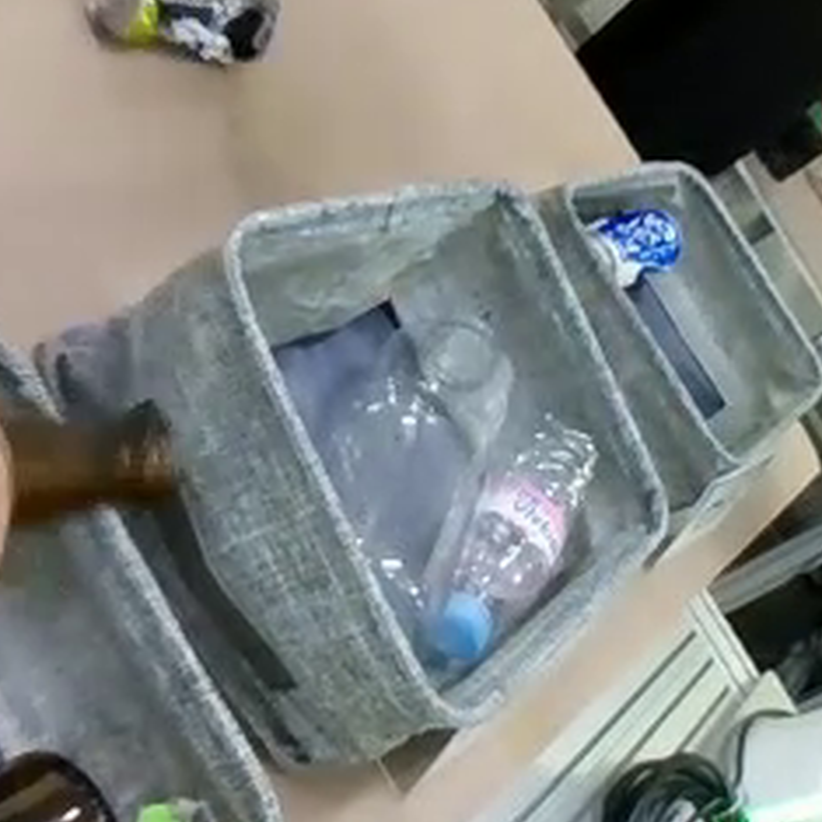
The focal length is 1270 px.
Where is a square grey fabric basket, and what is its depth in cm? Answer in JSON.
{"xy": [285, 613], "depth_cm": 48.2}
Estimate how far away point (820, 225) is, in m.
2.06
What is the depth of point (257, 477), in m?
0.47
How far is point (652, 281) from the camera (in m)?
1.03
